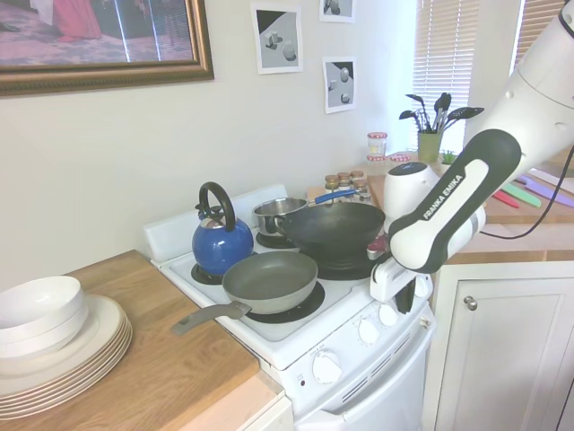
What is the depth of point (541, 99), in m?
0.388
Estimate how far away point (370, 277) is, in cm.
69.3
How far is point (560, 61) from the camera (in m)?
0.361
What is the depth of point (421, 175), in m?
0.603
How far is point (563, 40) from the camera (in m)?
0.356
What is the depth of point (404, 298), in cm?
76.1
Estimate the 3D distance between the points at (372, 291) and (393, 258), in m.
0.078
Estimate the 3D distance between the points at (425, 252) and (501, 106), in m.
0.217
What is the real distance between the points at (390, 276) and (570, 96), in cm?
40.4
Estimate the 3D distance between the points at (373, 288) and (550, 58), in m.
0.461
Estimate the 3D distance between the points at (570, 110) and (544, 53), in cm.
6.7
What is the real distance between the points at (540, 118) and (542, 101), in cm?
1.8
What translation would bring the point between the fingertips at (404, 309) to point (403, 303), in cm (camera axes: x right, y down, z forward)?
-1.3, -2.1, -2.6
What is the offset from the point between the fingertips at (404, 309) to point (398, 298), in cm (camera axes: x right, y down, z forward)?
-2.2, -3.0, -2.3
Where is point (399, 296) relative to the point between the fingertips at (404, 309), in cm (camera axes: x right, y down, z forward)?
-2.2, -3.5, -3.0
